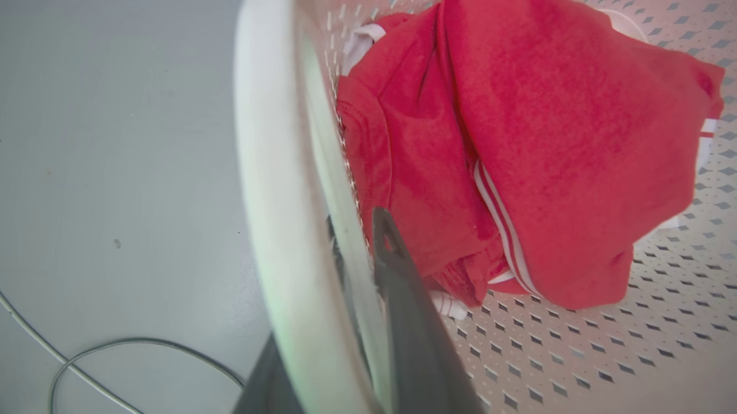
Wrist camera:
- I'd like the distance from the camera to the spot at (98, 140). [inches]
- about 15.6 inches
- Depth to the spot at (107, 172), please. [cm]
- about 39.3 centimetres
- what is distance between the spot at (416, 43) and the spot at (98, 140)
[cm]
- about 47.8 centimetres
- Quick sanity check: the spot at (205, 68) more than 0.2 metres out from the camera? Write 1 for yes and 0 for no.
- 1
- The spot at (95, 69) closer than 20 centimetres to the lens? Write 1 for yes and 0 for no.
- 0
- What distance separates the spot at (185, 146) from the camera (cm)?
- about 39.7 centimetres
